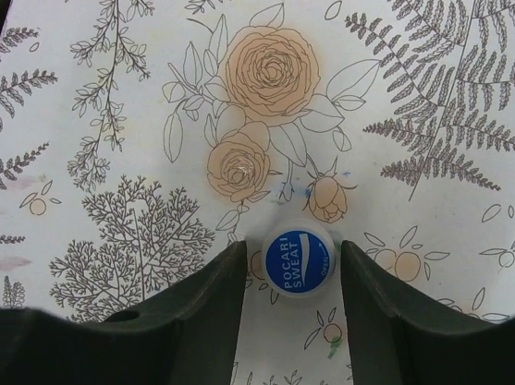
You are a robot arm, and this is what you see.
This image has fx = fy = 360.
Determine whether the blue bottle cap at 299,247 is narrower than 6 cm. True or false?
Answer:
true
